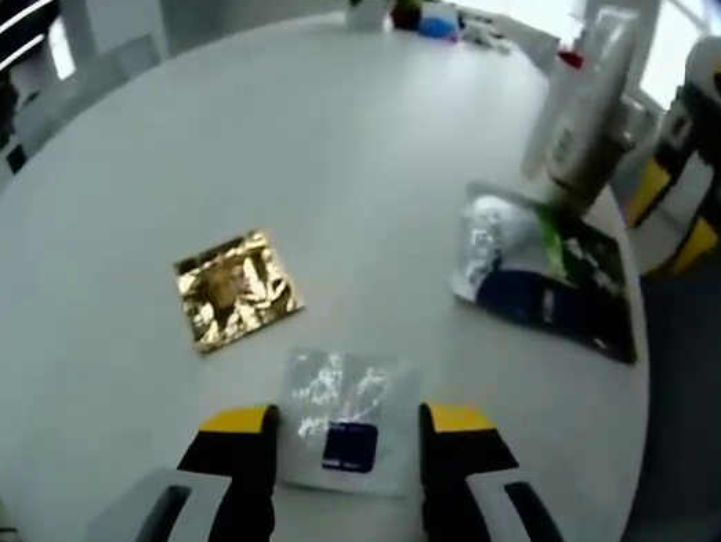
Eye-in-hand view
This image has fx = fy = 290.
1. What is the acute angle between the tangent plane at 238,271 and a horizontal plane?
About 0°
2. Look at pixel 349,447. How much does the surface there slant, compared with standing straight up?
About 86°
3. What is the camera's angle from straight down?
About 35°
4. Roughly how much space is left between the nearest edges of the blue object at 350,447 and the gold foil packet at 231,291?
About 0.059 metres
